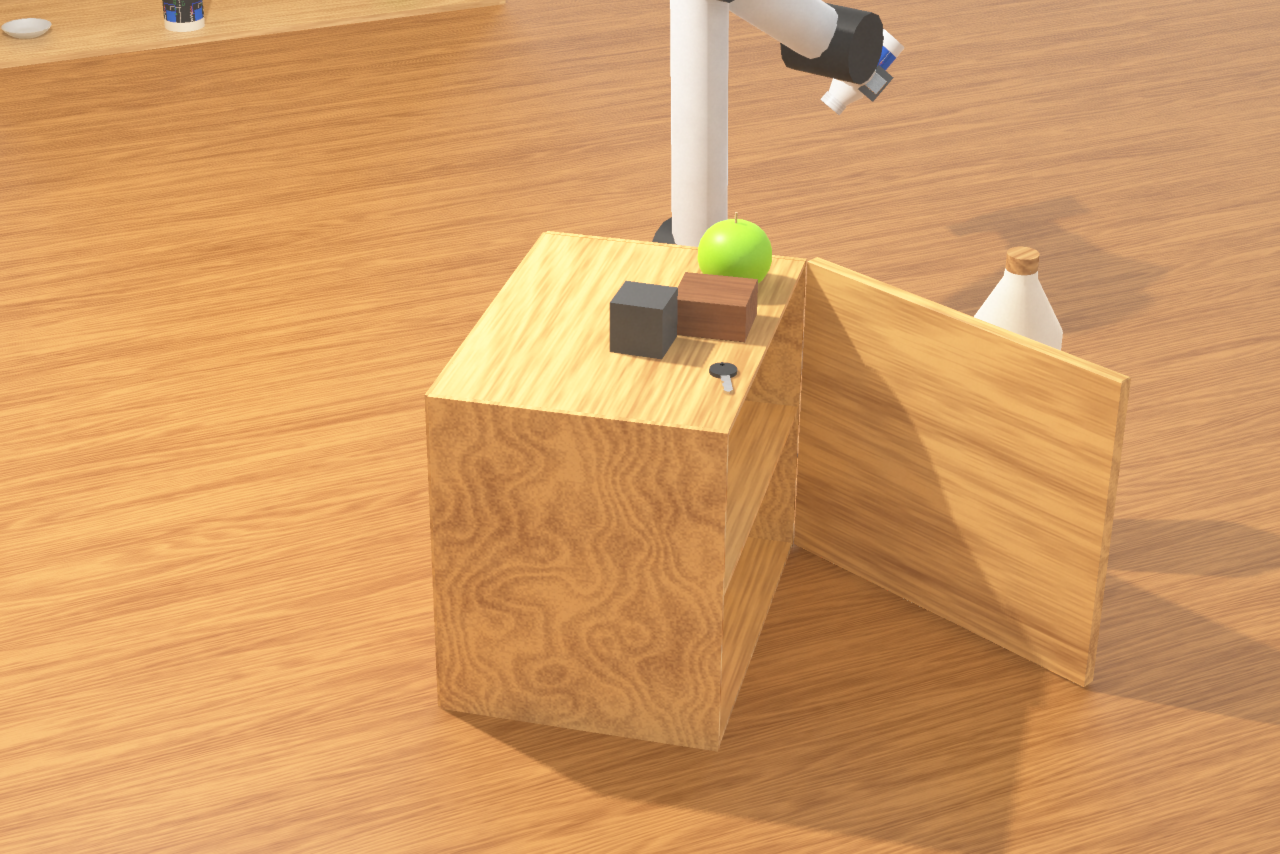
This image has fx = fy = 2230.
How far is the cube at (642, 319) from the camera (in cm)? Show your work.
Physical size ≈ 6.3 cm
Endpoints: (642, 356), (644, 283)
Size in pixels = √((644 − 642)² + (356 − 283)²) = 73 px
Depth = focal length × physical size / size in pixels = 2230 × 6.3 / 73 = 192.5 cm
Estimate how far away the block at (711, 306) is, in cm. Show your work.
Physical size ≈ 6.7 cm
Endpoints: (678, 303), (756, 311)
Size in pixels = √((756 − 678)² + (311 − 303)²) = 78 px
Depth = focal length × physical size / size in pixels = 2230 × 6.7 / 78 = 191.6 cm
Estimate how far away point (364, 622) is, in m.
2.079
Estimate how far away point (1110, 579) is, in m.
2.155
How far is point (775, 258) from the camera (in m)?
2.062
